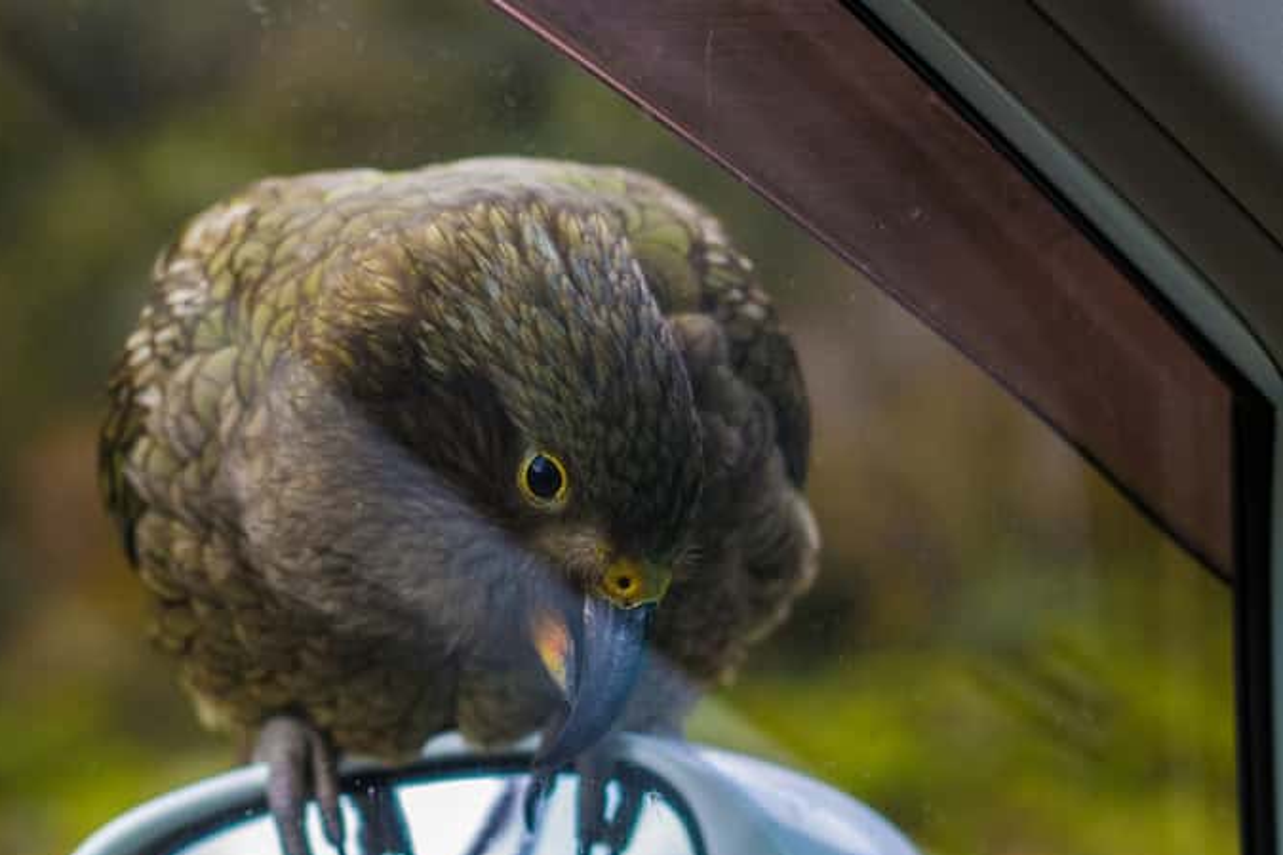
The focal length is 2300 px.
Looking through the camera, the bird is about 590 millimetres away.
